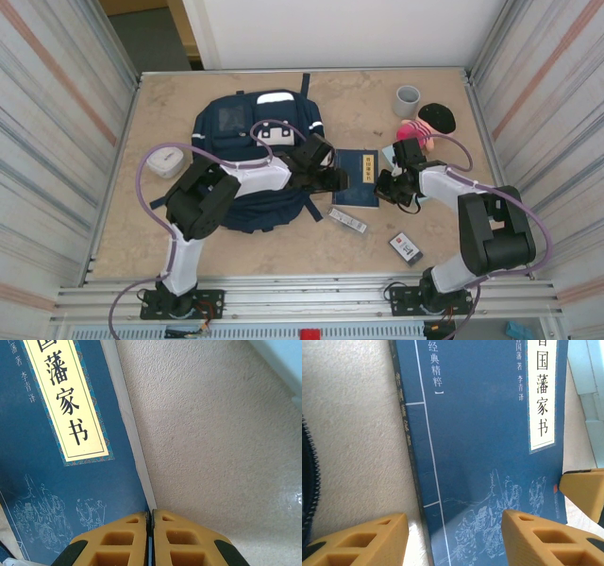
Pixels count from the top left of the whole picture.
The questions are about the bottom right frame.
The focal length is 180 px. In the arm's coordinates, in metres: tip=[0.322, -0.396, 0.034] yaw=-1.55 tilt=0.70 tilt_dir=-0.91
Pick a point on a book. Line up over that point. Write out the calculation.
Book: pixel (490, 457)
Spot straight below the gripper: (444, 513)
Gap right in the picture ≈ 0.033 m
Gap up in the picture ≈ 0.028 m
Picture right, in the arm's axes = (cos(yaw), sin(yaw)) = (cos(-1.55), sin(-1.55)) = (0.021, -1.000)
Picture up, in the arm's axes = (-sin(yaw), cos(yaw)) = (1.000, 0.021)
Move = gap right × picture right + gap up × picture up = 0.033 × (0.021, -1.000) + 0.028 × (1.000, 0.021) = (0.029, -0.032) m
Target = tip + move = (0.322, -0.396) + (0.029, -0.032) = (0.351, -0.428) m
Length of the move = √(0.029² + (-0.032)²) = 0.043 m
Lined up to begin with (within 0.02 m)? 0.043 ≥ 0.02, so no
